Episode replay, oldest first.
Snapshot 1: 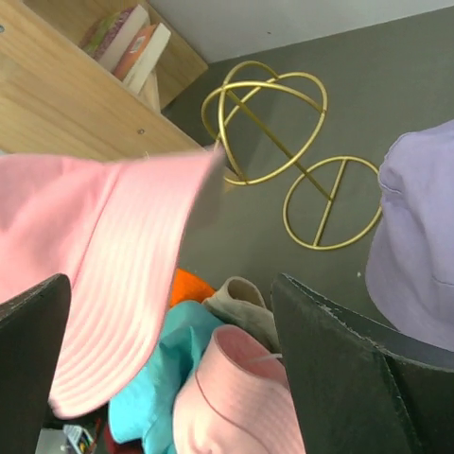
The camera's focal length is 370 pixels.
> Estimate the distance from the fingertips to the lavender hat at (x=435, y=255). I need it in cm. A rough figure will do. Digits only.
15
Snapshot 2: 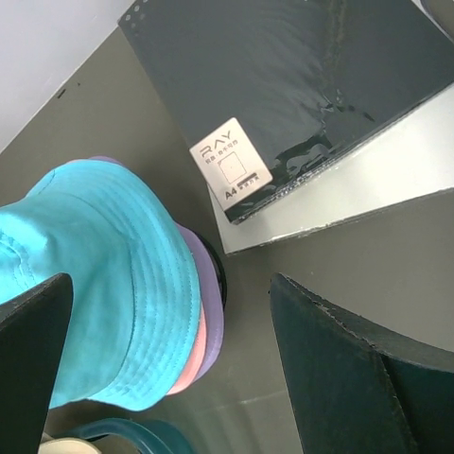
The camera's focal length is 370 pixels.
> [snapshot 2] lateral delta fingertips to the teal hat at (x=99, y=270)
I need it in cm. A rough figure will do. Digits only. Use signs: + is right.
-5
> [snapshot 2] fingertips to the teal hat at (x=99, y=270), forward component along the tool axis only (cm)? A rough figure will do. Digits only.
7
